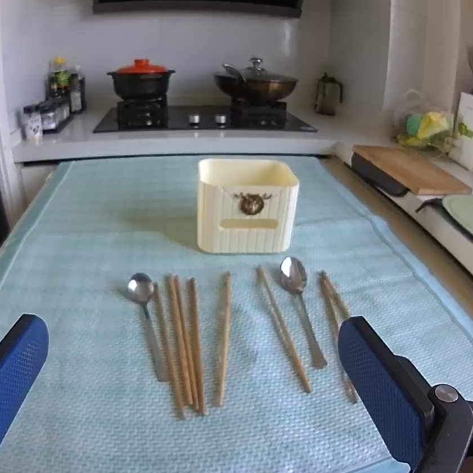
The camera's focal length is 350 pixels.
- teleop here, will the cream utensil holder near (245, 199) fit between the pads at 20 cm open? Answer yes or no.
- Yes
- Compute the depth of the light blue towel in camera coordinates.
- 27.0 cm
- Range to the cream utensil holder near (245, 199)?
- 52.8 cm
